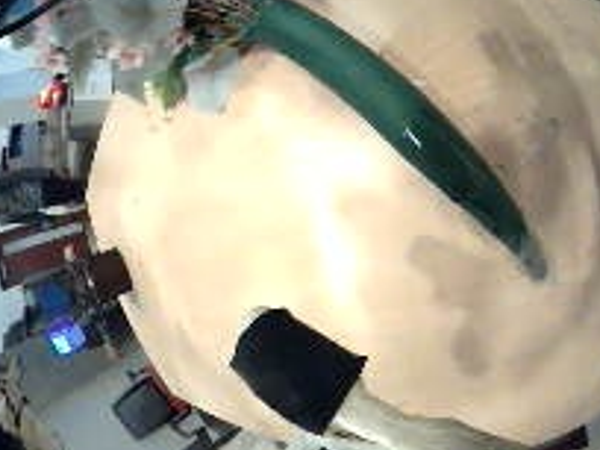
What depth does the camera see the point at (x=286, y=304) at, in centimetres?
Its depth is about 20.5 cm.
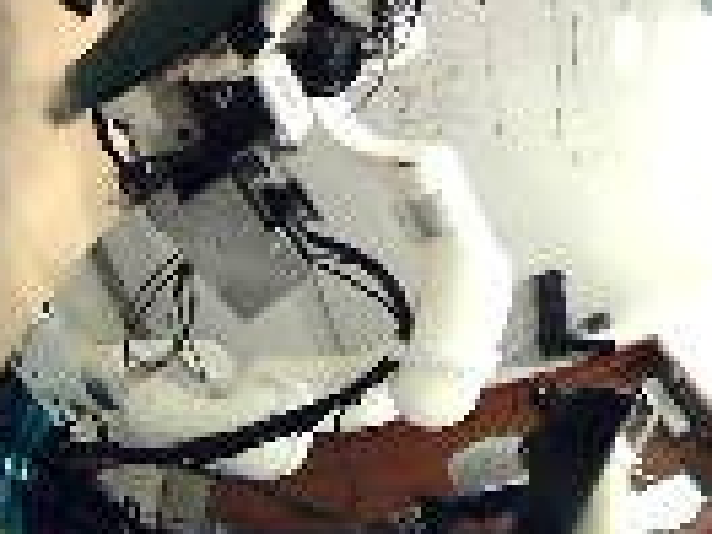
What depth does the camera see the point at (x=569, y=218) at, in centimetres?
Its depth is about 133.6 cm.
